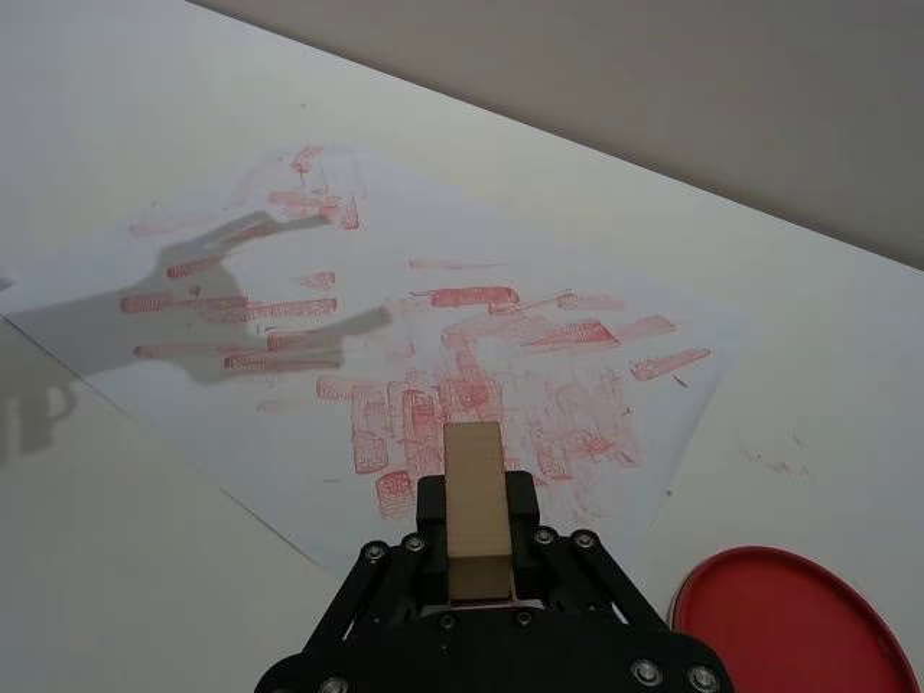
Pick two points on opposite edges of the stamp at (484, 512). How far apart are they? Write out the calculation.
Physical size: about 1.7 cm
Edges: (444, 514), (508, 511)
Apparent size = sqrt((508 - 444)^2 + (514 - 511)^2) = 64 px
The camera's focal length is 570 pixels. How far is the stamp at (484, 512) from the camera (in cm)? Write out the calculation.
Depth = focal length * physical size / apparent size = 570 * 1.7 / 64 = 15.1 cm
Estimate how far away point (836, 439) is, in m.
0.227
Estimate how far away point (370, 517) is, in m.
0.190
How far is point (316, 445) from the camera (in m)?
0.209
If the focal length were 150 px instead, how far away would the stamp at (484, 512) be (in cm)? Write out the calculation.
Depth = focal length * physical size / apparent size = 150 * 1.7 / 64 = 4.0 cm
